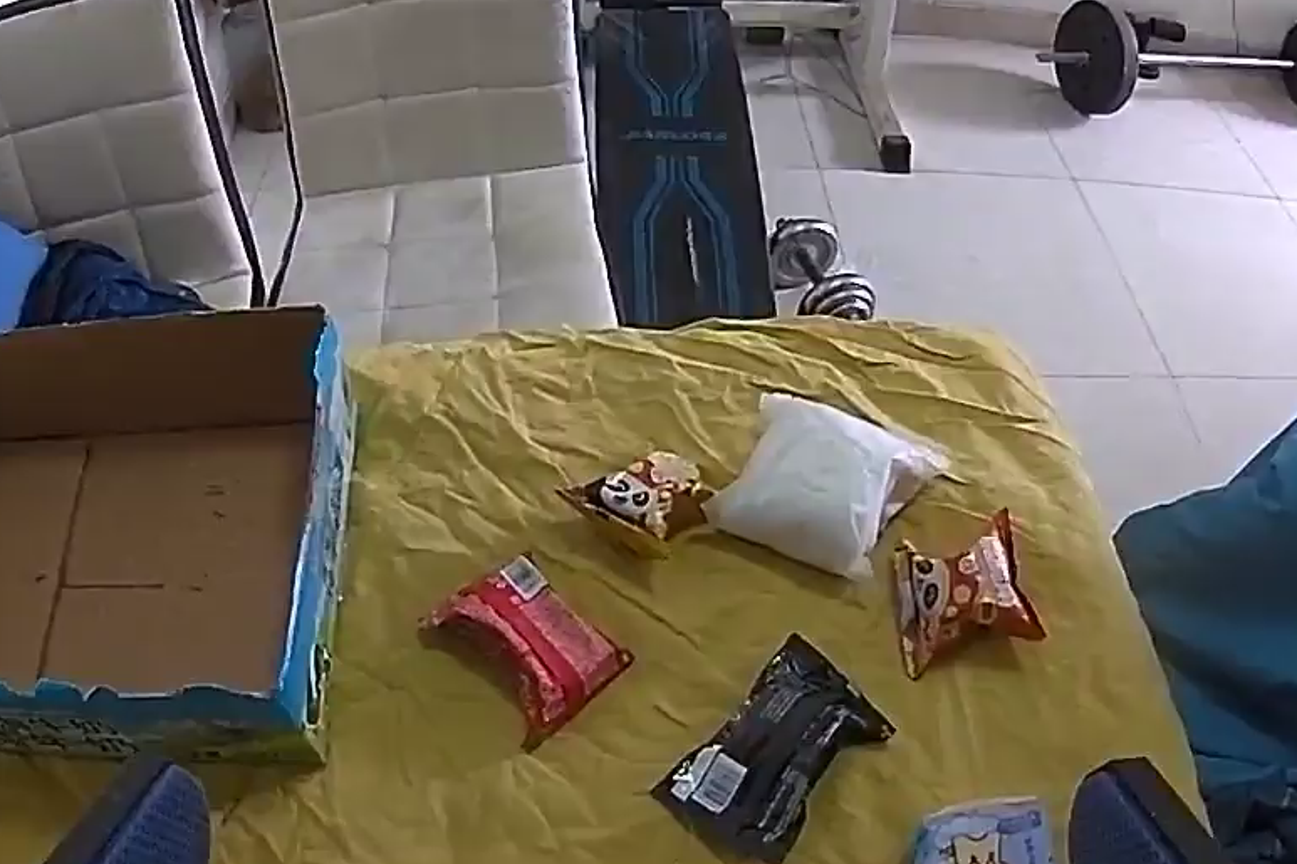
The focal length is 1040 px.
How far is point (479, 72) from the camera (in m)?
1.235
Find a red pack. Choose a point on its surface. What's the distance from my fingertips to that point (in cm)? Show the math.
Where the fingertips would meet: at (645, 756), depth ≈ 12.9 cm
Red pack: at (526, 648), depth ≈ 56.7 cm
Forward = object depth − fingertip depth = 56.7 − 12.9 = 43.8 cm
Right of the fingertips ≈ -6.3 cm
Down from the fingertips ≈ 6.1 cm
Distance = √(forward² + right² + down²) = √(43.8² + (-6.3)² + 6.1²) = 44.7 cm
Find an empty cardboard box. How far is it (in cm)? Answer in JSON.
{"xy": [94, 539], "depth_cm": 62.1}
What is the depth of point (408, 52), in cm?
120.4
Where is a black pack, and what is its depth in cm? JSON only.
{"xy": [774, 749], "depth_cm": 54.2}
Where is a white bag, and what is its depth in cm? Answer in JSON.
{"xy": [819, 484], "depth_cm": 60.8}
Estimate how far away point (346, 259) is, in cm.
124.5
